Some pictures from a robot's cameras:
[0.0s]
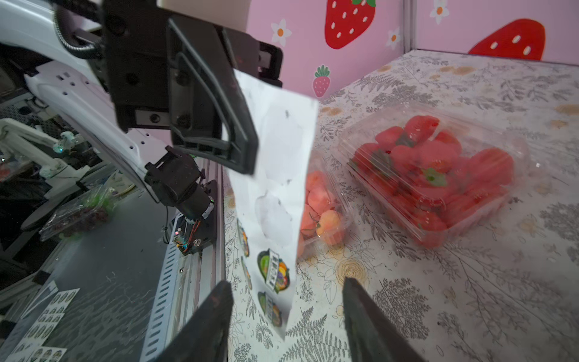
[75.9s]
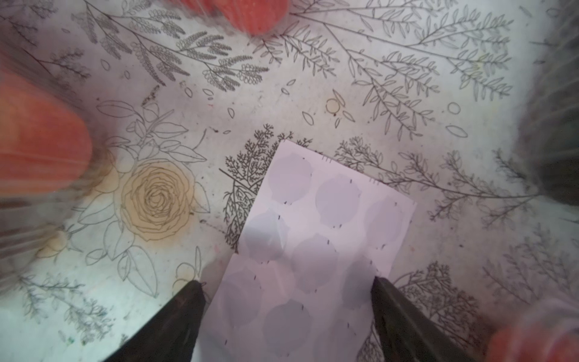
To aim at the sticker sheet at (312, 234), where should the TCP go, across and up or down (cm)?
right by 1.3 centimeters, then up by 1.9 centimeters

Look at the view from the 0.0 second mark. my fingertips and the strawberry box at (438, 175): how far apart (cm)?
roughly 24.2 centimeters

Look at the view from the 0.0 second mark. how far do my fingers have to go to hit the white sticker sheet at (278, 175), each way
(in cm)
left by 0.3 centimeters, then up by 5.8 centimeters, then back by 0.2 centimeters

